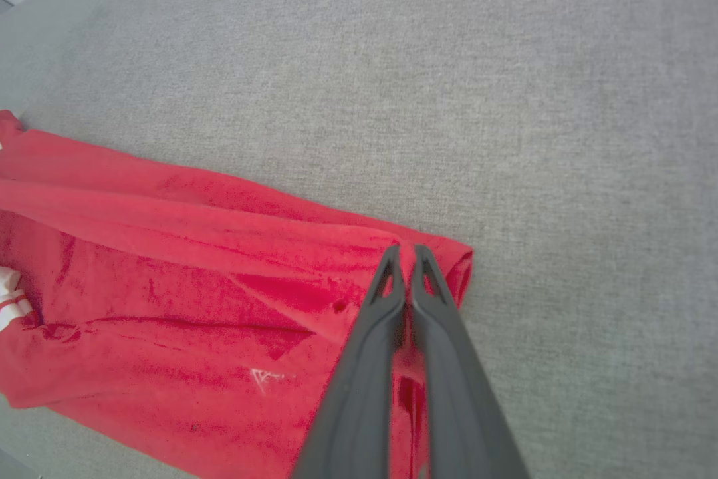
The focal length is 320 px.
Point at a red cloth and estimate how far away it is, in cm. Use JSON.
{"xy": [195, 280], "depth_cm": 18.2}
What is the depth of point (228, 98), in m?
0.21
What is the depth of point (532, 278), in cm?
13.9
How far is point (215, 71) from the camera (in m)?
0.22
